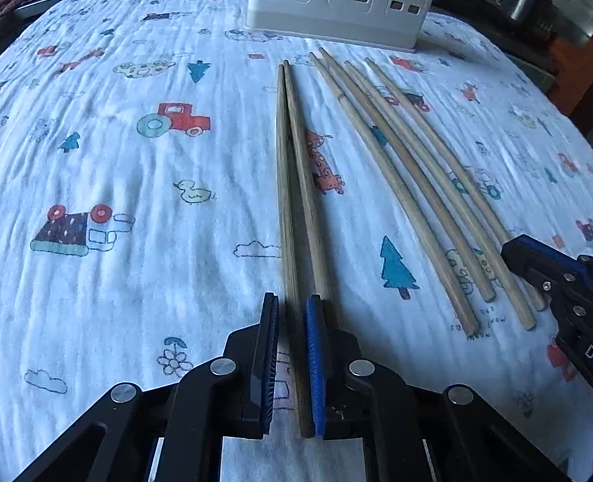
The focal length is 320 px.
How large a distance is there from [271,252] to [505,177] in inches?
7.52

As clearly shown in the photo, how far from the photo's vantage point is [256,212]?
0.505 feet

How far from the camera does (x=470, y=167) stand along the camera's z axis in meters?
0.203

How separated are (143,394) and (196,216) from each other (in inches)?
3.68

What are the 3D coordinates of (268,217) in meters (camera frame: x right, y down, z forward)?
(-0.013, -0.011, 0.154)

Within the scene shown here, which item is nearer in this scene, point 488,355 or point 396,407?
point 396,407

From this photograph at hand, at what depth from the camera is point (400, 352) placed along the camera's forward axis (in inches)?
5.06

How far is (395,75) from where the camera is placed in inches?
10.02

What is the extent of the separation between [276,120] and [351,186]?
6.5cm

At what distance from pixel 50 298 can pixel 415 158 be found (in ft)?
0.724

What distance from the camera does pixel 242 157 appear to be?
0.560 ft

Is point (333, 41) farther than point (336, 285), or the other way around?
point (333, 41)

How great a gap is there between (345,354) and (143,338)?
78 mm

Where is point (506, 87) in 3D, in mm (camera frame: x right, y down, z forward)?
(286, -202, 331)

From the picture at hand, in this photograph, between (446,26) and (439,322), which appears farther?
(446,26)

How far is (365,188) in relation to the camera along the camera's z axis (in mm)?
175

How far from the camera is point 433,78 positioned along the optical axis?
0.269 m

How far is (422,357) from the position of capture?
12.8cm

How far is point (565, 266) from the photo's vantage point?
125mm

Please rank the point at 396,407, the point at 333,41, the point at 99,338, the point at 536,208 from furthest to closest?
1. the point at 333,41
2. the point at 536,208
3. the point at 99,338
4. the point at 396,407

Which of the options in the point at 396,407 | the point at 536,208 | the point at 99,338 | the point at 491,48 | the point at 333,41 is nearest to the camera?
the point at 396,407

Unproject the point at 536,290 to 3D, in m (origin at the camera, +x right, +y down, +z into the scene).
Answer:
(0.143, 0.031, 0.152)

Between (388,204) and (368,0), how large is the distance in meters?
0.229
